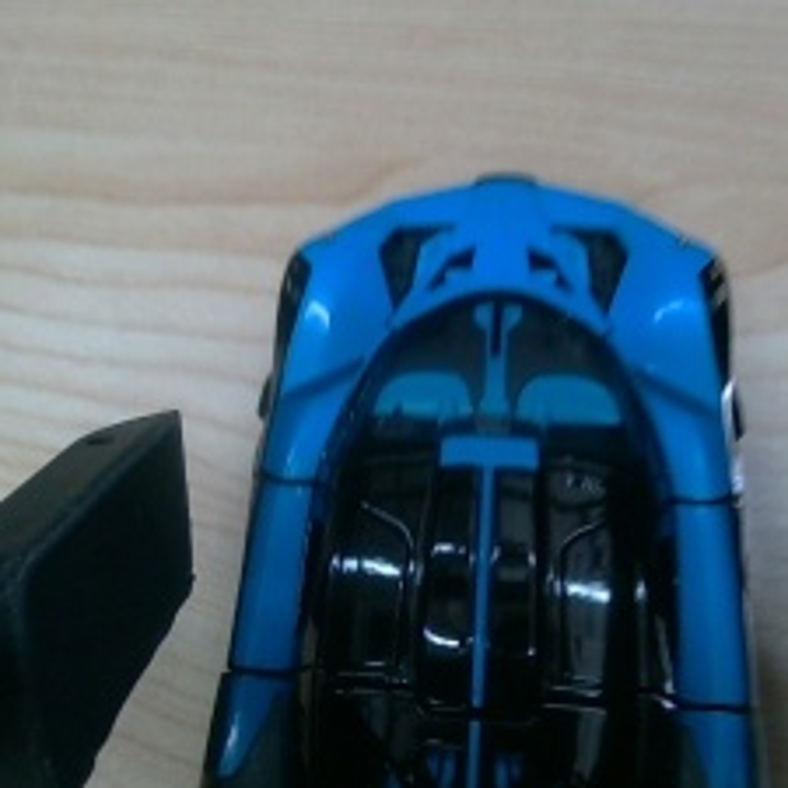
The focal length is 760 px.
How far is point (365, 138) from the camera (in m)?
0.162
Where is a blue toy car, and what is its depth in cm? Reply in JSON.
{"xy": [488, 674], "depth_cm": 7.7}
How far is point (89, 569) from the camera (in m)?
0.070
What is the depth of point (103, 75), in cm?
18.0
